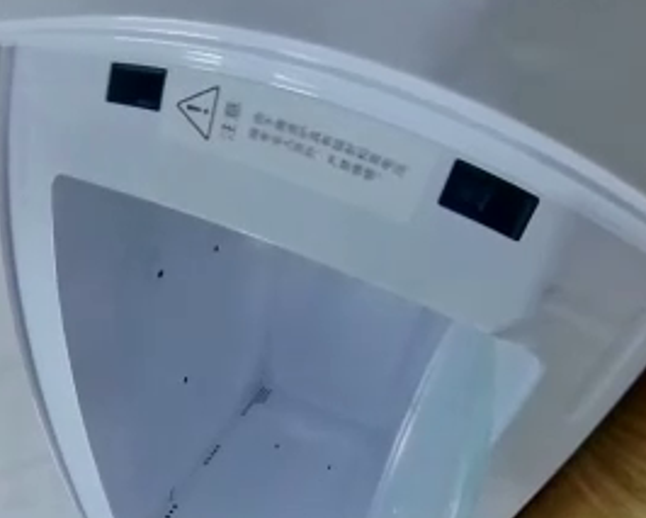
1. how far away is the surface at [610, 188] from the camera in this shot
No need to be exact. Reply in plain English.
The surface at [610, 188] lies at roughly 5 centimetres from the camera.
2. From where this photo was taken, how far away is the surface at [314, 375]? No need to be exact. Reply in plain English.
From the viewpoint of this photo, the surface at [314, 375] is 43 centimetres away.
3. What is the depth value of the surface at [224, 83]? No need to be exact. Reply in plain English.
The surface at [224, 83] is at a depth of 10 centimetres.
